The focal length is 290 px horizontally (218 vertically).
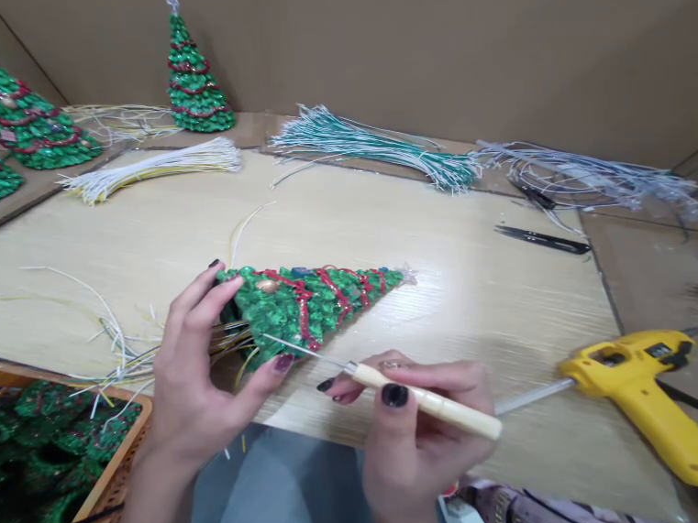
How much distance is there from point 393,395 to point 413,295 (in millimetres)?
175

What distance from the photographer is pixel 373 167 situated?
443 millimetres

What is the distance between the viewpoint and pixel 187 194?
367 mm

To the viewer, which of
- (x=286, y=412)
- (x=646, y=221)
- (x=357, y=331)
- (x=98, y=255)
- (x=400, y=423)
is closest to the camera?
(x=400, y=423)

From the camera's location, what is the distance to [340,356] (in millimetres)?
240

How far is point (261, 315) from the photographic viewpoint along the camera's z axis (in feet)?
0.530

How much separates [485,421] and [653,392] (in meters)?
0.193

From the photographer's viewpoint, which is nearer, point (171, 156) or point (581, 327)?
point (581, 327)

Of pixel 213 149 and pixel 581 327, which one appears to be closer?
pixel 581 327

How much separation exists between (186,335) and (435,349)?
0.201m

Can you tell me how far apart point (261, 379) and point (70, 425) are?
0.920 m

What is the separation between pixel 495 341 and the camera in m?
0.267

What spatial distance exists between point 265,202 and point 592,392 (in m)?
0.403

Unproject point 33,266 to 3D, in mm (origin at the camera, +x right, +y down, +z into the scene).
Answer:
(-322, 8, 269)

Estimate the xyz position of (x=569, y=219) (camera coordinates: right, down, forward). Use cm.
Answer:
(29.0, -7.3, 40.5)

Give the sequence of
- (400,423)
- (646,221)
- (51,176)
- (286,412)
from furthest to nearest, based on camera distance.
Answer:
(646,221) > (51,176) > (286,412) > (400,423)

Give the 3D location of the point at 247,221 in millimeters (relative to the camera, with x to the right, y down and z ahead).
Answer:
(-125, -65, 344)

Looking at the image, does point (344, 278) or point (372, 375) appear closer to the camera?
point (372, 375)

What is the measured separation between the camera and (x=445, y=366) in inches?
5.45

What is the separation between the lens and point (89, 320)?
236 millimetres

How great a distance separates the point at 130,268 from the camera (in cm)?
27.6

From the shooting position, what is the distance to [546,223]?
0.393 meters

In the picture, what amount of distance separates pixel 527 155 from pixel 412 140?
0.190 metres
